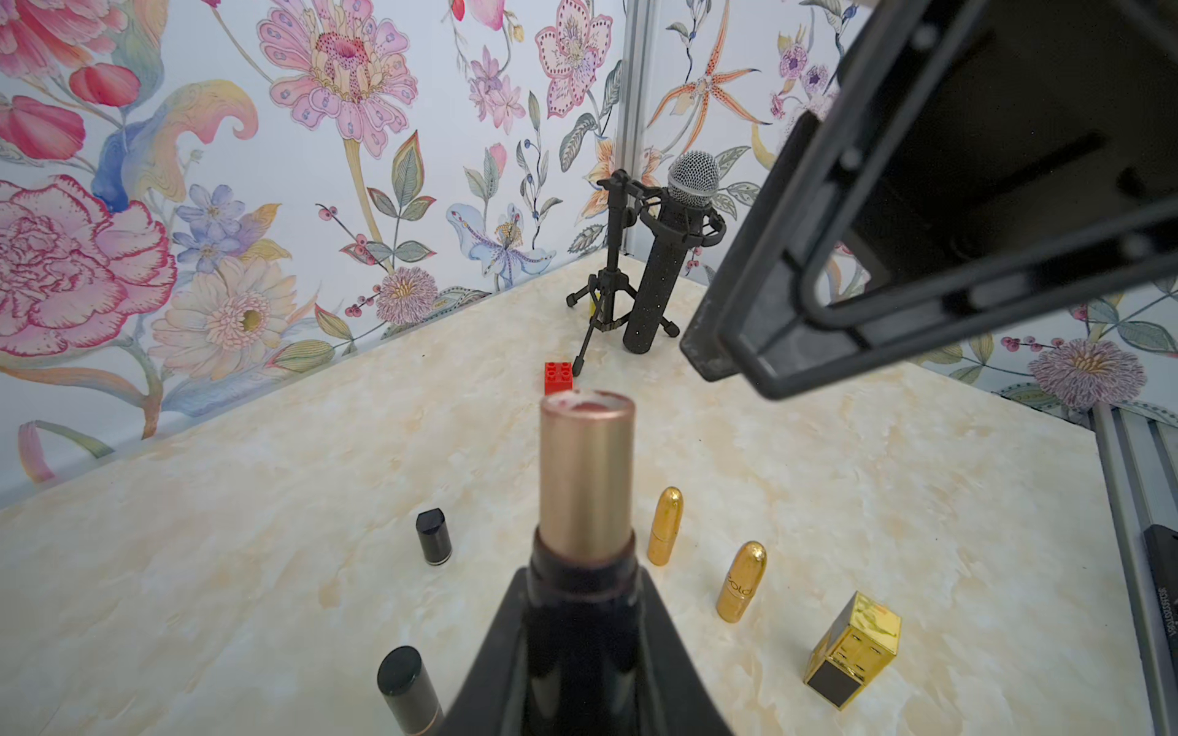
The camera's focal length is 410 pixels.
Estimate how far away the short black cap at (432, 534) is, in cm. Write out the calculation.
True size ~ 4.3 cm
Edges: (427, 511), (440, 564)
Size in pixels = sqrt((440 - 427)**2 + (564 - 511)**2) = 55 px
Depth = focal length * true size / size in pixels = 410 * 4.3 / 55 = 32.1 cm
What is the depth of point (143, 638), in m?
0.271
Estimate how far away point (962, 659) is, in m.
0.282
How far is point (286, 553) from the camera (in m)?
0.319
